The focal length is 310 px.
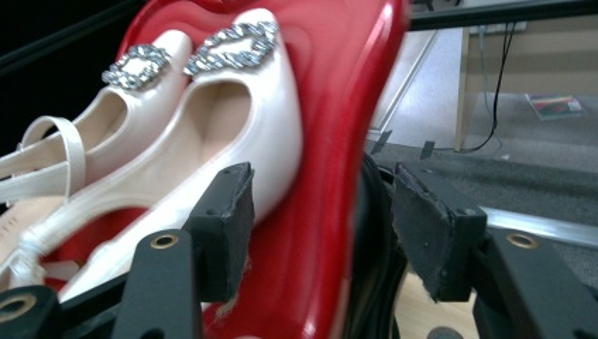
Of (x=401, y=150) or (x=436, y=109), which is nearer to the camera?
(x=401, y=150)

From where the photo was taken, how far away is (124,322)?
0.05m

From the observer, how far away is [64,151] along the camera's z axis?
23.4cm

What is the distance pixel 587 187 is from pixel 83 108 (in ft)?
6.20

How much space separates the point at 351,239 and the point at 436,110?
1.88m

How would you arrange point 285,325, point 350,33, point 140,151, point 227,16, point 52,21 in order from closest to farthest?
point 285,325
point 350,33
point 140,151
point 227,16
point 52,21

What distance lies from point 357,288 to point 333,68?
0.21 metres

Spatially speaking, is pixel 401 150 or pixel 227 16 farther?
pixel 401 150

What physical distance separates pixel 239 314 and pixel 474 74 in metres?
1.39

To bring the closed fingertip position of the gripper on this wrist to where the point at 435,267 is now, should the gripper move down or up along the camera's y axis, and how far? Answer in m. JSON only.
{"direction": "down", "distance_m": 0.019}

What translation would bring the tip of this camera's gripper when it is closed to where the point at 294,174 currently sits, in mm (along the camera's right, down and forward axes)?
(-11, -4, 58)

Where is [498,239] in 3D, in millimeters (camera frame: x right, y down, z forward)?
(44, 15, 67)

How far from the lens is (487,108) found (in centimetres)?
147.0

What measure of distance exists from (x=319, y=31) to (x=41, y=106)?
1.08 m

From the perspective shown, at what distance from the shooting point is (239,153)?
0.507 feet

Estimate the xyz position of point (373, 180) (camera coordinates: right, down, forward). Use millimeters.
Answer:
(78, 11, 319)

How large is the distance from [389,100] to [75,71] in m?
1.69

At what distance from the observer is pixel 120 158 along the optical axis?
0.21 meters

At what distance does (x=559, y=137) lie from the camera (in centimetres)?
141.3

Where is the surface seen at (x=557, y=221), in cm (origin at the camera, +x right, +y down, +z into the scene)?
(96.3, 19.3, 112.9)

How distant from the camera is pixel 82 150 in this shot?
19.2 cm

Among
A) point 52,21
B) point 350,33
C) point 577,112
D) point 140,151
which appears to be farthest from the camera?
point 577,112

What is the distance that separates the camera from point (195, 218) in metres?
0.07

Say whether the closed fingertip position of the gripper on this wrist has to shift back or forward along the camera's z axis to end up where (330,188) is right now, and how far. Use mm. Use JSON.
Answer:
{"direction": "forward", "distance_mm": 43}

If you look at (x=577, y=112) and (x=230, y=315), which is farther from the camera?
(x=577, y=112)

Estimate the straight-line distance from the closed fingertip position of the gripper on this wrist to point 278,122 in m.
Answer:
0.06

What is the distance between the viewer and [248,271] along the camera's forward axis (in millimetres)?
170
